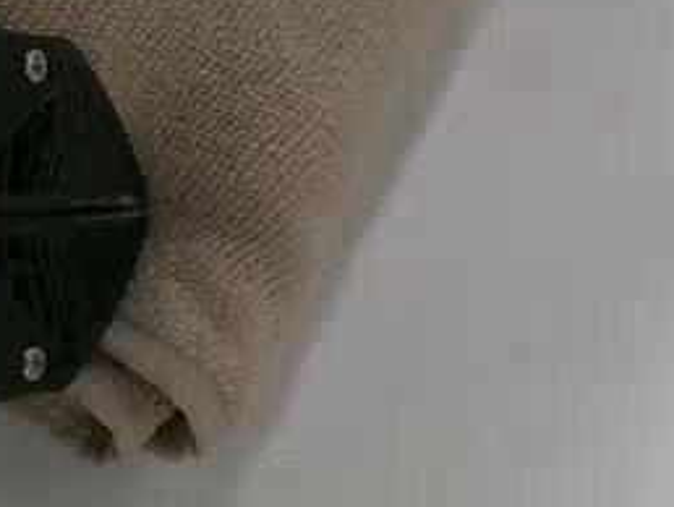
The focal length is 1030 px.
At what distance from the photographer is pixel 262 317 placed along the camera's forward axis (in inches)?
8.15

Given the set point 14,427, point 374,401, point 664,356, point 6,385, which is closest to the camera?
point 6,385

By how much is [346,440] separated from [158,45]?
0.091 m

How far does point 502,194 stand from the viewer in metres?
0.272

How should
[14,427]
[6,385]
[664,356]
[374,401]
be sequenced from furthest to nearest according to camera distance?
[664,356]
[374,401]
[14,427]
[6,385]

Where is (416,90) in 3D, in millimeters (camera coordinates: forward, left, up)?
(274, -22, 44)

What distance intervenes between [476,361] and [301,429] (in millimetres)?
49

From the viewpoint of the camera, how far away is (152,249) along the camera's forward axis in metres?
0.202

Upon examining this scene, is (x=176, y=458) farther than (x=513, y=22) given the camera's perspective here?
No

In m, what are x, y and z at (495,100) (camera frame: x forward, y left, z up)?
(0.285, -0.044, 0.043)

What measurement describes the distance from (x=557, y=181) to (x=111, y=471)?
0.474 ft

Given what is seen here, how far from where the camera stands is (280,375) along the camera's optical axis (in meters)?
0.225

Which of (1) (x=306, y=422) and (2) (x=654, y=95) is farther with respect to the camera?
(2) (x=654, y=95)

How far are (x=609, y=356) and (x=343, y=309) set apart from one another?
7.7 centimetres

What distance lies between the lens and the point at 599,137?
298 millimetres

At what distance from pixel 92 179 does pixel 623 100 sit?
19.1 cm

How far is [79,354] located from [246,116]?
0.224 feet

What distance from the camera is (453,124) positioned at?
0.274 meters

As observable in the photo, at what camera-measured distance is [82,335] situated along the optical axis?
0.166 meters

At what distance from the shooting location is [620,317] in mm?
273

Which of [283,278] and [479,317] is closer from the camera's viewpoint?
[283,278]

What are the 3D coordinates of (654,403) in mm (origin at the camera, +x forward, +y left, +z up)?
(266, -84, -40)

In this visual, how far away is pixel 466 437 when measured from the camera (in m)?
0.238
